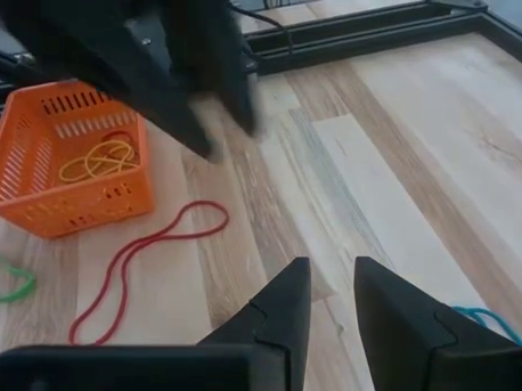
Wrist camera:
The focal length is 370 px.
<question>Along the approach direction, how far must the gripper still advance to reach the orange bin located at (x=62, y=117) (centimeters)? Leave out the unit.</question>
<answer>26.4</answer>
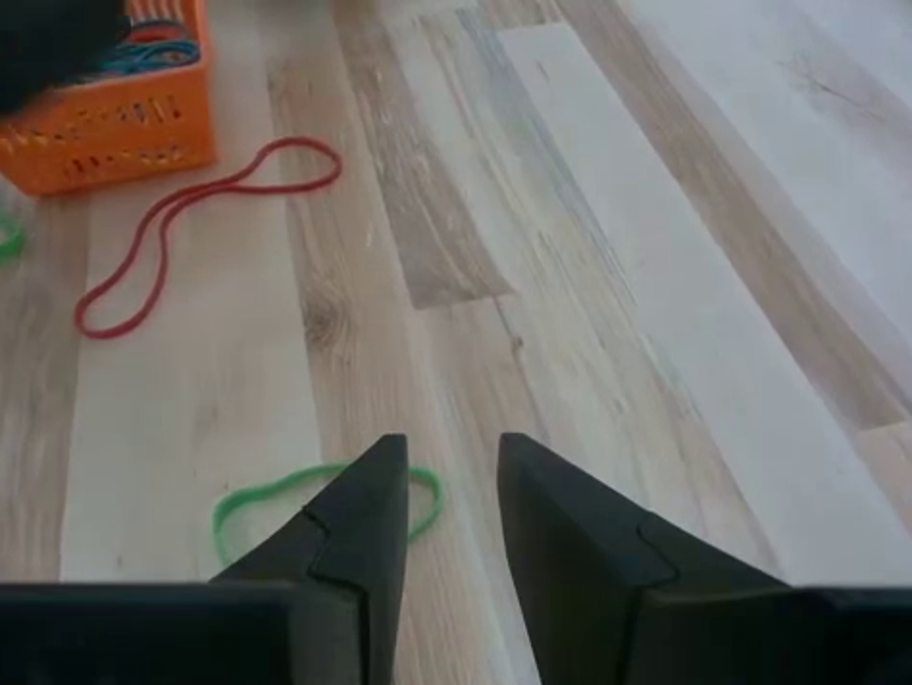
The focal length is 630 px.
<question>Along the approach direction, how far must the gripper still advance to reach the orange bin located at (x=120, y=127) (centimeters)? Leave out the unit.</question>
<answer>19.4</answer>
